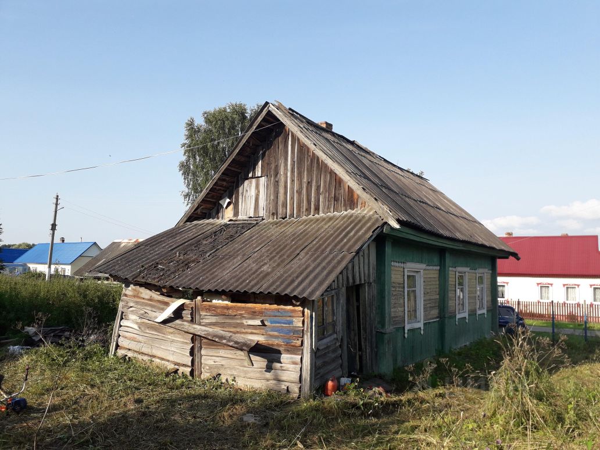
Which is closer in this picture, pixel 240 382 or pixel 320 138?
pixel 240 382

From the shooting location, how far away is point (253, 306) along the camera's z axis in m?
8.51

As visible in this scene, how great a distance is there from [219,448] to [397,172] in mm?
12816

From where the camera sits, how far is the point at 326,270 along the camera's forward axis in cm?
797

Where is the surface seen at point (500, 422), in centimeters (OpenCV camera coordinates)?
(274, 270, 605)

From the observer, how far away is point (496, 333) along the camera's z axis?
17750 millimetres

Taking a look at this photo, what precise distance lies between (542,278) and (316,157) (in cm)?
2394

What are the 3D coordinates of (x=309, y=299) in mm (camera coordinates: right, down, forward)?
(147, 1207, 7223)

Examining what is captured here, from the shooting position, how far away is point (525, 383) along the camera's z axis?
20.2 ft

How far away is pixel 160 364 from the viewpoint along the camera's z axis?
9.77 metres

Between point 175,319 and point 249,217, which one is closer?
point 175,319

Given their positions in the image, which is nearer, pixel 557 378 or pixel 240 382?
pixel 240 382

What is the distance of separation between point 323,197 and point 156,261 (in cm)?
439

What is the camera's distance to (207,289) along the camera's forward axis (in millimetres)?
8664

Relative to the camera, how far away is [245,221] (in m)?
12.6

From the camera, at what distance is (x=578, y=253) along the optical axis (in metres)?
29.7

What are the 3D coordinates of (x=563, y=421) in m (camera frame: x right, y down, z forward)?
(3.61, 2.70, 6.09)

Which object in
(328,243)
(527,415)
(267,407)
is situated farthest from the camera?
(328,243)

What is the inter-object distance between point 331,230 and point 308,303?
2388 mm

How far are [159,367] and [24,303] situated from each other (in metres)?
6.27

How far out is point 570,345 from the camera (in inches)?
608

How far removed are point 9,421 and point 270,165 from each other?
813 cm

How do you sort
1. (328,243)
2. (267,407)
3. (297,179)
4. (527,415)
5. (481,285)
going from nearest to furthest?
(527,415) < (267,407) < (328,243) < (297,179) < (481,285)
